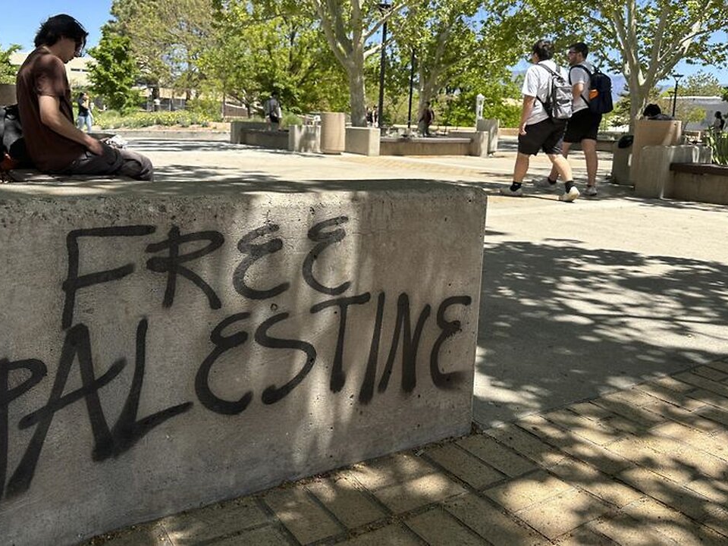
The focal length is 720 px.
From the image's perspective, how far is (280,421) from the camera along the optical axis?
251 cm

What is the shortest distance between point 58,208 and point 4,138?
117 inches

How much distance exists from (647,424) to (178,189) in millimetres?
2266

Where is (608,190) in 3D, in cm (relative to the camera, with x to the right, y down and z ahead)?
(393, -132, 1176)

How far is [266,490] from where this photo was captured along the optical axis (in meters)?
2.54

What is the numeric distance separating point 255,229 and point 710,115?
8823cm

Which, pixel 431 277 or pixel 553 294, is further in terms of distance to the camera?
pixel 553 294

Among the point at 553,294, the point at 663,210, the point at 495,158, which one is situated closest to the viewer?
the point at 553,294

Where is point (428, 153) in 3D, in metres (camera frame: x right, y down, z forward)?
(1.89, -3.49, 21.21)

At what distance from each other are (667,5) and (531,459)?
904 inches

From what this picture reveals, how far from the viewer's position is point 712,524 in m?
2.46

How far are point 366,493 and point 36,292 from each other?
1.31m

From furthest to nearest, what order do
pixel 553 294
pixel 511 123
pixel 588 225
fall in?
1. pixel 511 123
2. pixel 588 225
3. pixel 553 294

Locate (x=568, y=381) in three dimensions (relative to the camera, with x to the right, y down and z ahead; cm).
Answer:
(102, 54, 366)

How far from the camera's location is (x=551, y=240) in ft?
23.5

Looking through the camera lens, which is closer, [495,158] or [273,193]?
[273,193]

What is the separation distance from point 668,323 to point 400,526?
3.00 m

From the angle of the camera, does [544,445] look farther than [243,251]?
Yes

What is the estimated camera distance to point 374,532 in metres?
2.32

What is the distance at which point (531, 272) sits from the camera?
5.81 metres

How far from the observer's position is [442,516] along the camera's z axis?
7.96ft

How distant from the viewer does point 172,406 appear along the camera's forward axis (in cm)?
224

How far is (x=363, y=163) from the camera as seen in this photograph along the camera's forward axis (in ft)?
54.0
